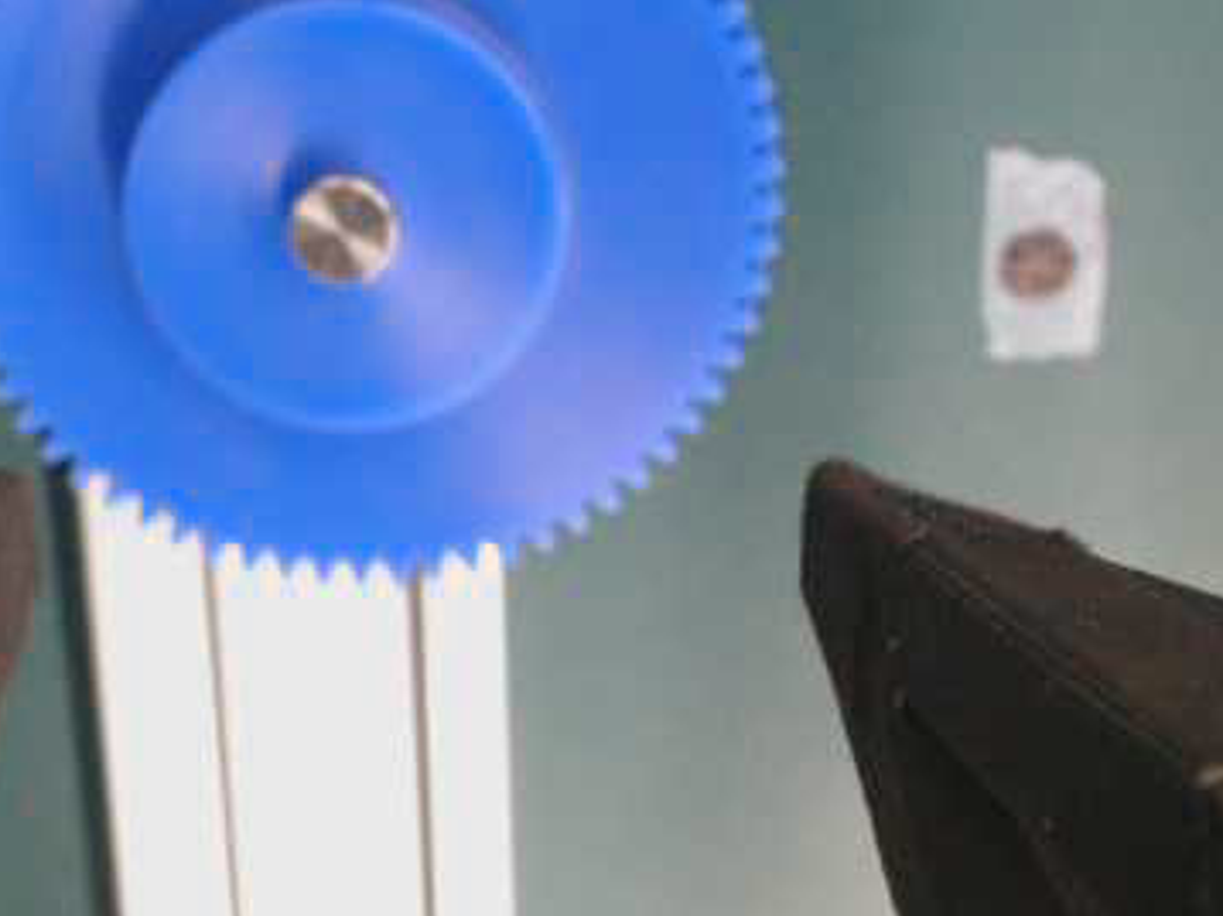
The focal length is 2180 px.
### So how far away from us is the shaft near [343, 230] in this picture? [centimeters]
Estimated at 24.5 cm.

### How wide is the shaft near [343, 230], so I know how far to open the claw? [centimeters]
It measures about 1.2 cm.

